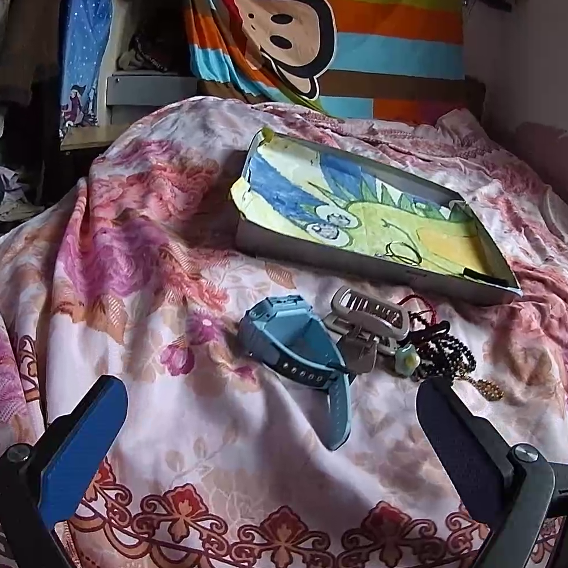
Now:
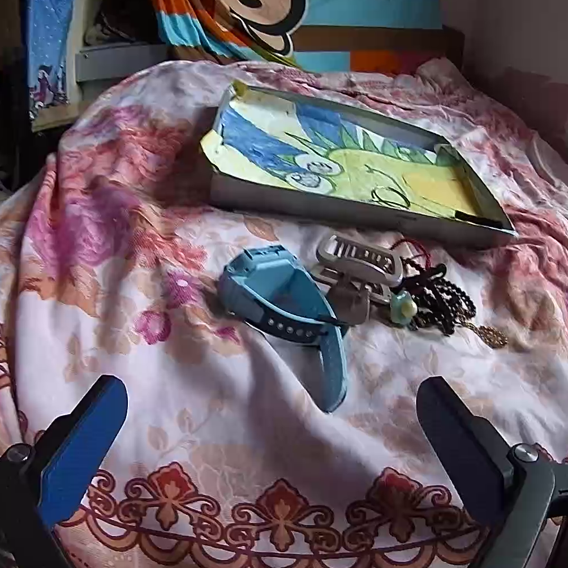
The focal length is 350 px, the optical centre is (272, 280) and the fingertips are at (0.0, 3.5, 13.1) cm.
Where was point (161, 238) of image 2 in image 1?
[188, 277]
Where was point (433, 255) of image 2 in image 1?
[439, 311]
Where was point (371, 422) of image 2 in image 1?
[370, 461]
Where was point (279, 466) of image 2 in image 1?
[284, 494]
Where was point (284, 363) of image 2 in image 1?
[295, 403]
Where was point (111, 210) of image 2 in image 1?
[141, 244]
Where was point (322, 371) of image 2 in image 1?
[329, 413]
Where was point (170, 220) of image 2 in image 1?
[196, 261]
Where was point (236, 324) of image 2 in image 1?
[254, 365]
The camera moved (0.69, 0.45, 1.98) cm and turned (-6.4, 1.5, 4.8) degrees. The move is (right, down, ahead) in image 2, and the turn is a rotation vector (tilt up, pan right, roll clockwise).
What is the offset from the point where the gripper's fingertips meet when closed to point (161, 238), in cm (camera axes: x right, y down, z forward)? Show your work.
In image 1: (188, 277)
Lens distortion: too large to triangulate
Estimated depth ≈ 23.7 cm
Right of the camera ≈ -7.8 cm
Down from the camera ≈ -3.0 cm
From the fingertips = (right, down, depth) - fingertips = (-7.8, -3.0, 23.7) - (0.0, 3.5, 13.1) = (-7.8, -6.5, 10.6) cm
Between the fingers? no
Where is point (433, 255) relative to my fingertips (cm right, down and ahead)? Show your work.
In image 1: (439, 311)
Lens distortion: too large to triangulate
Estimated depth ≈ 32.7 cm
Right of the camera ≈ 16.4 cm
Down from the camera ≈ -2.5 cm
From the fingertips = (right, down, depth) - fingertips = (16.4, -2.5, 32.7) - (0.0, 3.5, 13.1) = (16.4, -6.0, 19.6) cm
Between the fingers? no
